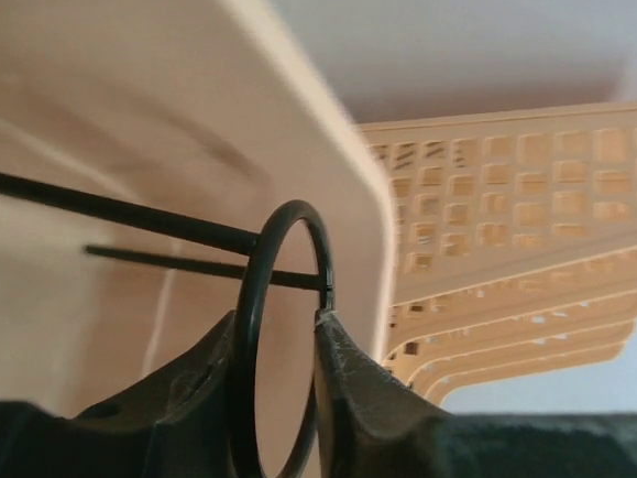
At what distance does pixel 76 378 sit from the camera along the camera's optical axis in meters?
0.218

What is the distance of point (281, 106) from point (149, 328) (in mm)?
147

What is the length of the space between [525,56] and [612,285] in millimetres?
161

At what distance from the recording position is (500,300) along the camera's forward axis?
342 mm

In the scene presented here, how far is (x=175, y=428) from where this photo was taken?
0.062 metres

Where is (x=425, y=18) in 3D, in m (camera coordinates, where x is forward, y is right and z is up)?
(0.288, 0.065, 0.134)

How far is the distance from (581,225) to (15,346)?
28.7 cm

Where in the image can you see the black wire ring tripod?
[54, 195]

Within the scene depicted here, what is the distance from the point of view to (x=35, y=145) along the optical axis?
0.546 feet

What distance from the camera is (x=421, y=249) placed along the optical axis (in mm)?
299

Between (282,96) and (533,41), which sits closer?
(282,96)

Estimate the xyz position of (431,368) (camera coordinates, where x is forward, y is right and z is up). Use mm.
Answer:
(498, 118, -136)

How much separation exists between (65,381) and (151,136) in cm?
13.6

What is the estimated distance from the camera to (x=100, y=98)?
0.414 feet

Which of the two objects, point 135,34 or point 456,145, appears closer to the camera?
point 135,34

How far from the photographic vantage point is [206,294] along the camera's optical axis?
0.207 m

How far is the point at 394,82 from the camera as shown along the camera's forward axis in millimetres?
352

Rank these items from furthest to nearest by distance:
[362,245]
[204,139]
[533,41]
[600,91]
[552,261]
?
[600,91], [533,41], [552,261], [362,245], [204,139]
